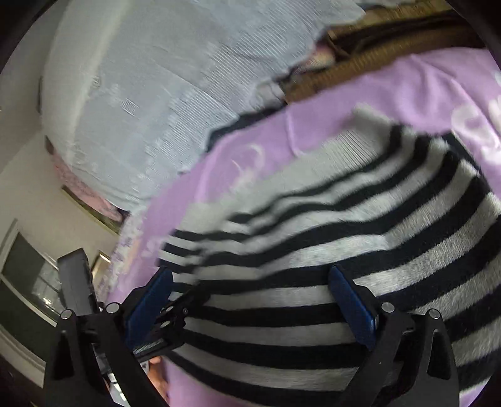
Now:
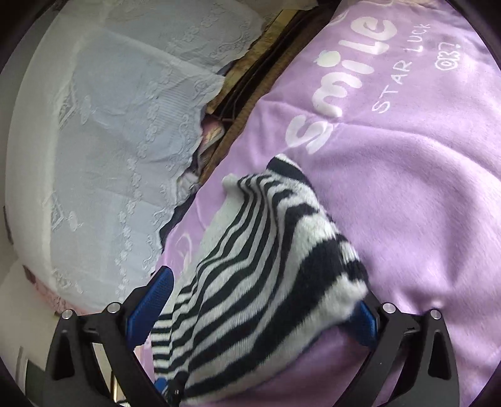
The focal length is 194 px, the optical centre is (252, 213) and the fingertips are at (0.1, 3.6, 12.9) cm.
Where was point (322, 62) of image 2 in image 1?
out of view
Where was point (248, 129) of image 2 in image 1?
[400, 77]
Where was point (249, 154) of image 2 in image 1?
[398, 102]
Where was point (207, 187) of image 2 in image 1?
[313, 107]
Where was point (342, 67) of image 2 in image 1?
out of view
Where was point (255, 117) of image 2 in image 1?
[414, 72]
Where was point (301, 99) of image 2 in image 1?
[476, 95]
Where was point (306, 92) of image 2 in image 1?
[483, 93]
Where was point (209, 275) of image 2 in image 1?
[316, 229]
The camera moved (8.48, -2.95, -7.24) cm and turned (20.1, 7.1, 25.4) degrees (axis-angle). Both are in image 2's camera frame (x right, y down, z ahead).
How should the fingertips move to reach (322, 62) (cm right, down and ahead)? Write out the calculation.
Same point in image 1: out of view, so can't triangulate
Estimated depth ≈ 17.5 cm
Right of the camera ≈ 8.8 cm
Down from the camera ≈ -18.9 cm
From the fingertips = (right, down, depth) − fingertips = (8.8, -18.9, 17.5) − (0.1, 3.6, 12.9) = (8.7, -22.5, 4.6) cm
Between the fingers? no
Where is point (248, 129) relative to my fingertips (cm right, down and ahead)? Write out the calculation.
Same point in image 1: (400, 77)
Lens distortion: too large to triangulate
Estimated depth ≈ 28.4 cm
Right of the camera ≈ -0.6 cm
Down from the camera ≈ -13.3 cm
From the fingertips = (right, down, depth) − fingertips = (-0.6, -13.3, 28.4) − (0.1, 3.6, 12.9) = (-0.7, -16.9, 15.5) cm
Between the fingers? no
